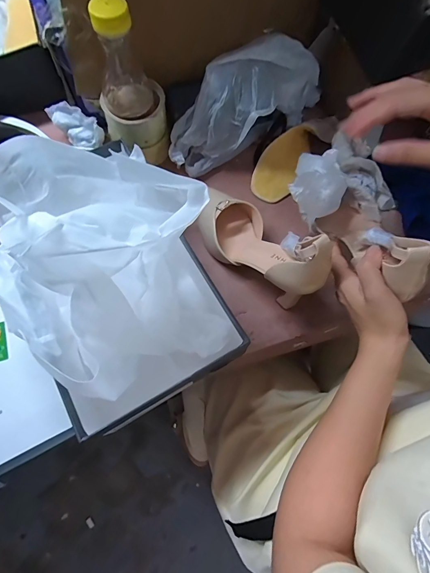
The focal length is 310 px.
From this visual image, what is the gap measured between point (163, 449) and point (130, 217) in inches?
36.05

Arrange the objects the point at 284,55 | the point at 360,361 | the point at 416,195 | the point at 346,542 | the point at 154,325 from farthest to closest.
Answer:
the point at 416,195 → the point at 284,55 → the point at 154,325 → the point at 360,361 → the point at 346,542

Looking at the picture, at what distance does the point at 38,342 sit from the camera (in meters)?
0.289

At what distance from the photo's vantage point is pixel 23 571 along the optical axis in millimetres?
844

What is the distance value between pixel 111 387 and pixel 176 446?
2.537ft

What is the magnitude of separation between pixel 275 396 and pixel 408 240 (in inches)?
10.78

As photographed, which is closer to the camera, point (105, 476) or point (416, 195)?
point (416, 195)

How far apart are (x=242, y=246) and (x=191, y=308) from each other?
107 mm

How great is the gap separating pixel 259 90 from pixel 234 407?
43.5 centimetres

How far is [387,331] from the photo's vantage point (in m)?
0.283

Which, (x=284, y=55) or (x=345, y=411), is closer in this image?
(x=345, y=411)

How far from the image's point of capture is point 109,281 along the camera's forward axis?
259mm

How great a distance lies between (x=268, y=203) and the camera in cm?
47.2

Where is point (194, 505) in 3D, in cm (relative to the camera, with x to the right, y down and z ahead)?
(-6.0, 63.9, 90.1)

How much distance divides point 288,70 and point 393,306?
33.2 centimetres

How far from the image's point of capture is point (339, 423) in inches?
11.88

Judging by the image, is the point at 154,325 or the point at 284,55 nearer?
the point at 154,325

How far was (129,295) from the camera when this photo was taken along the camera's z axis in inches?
11.67

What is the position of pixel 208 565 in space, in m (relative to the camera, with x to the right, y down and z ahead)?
(-0.018, 0.753, 0.832)

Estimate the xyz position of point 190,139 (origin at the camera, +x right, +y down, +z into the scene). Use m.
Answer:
(-0.035, -0.207, 0.442)

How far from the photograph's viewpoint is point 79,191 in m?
0.313

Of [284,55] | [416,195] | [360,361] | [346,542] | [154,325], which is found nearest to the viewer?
[346,542]

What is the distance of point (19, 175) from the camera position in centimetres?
26.0
